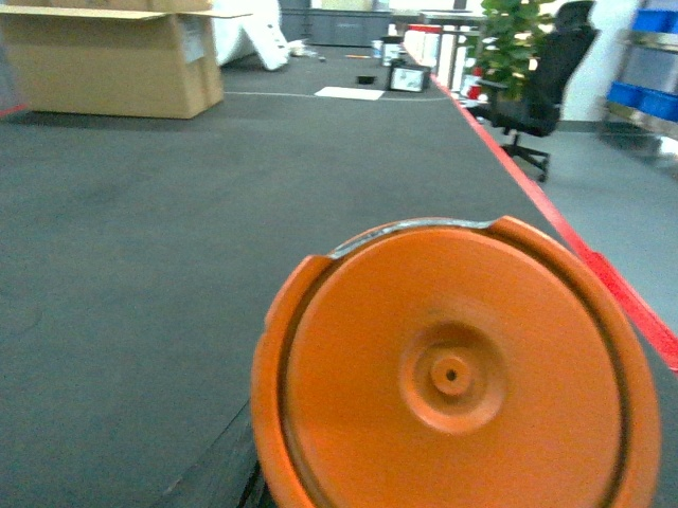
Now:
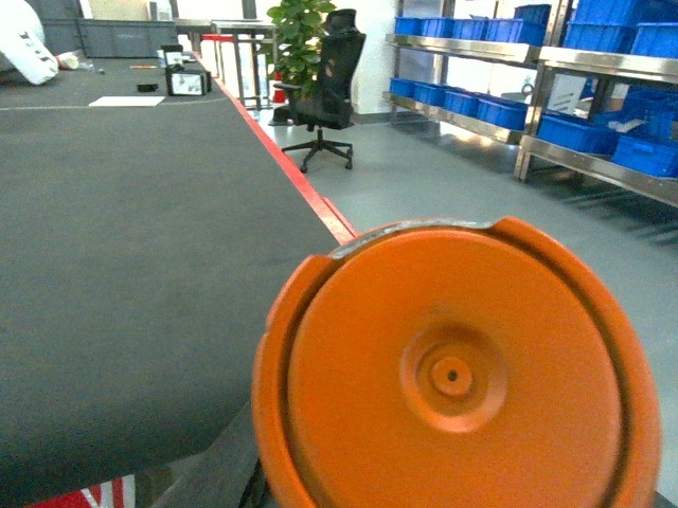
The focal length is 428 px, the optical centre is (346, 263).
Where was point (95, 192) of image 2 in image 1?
[330, 194]
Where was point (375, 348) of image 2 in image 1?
moved
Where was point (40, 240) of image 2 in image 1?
[285, 246]
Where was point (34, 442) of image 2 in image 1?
out of view
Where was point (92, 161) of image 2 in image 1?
[324, 157]
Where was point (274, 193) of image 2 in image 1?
hidden
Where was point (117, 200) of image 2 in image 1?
[352, 208]
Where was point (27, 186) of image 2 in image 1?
[269, 178]
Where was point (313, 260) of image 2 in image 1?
moved
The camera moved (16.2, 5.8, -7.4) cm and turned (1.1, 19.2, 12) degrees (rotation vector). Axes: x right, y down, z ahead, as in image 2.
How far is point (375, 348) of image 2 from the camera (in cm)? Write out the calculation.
Same point in image 1: it moved, so can't triangulate
Depth ≈ 7.4 cm
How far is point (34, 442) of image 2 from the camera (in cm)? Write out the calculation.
Same point in image 1: out of view, so can't triangulate
Depth ≈ 33.8 cm
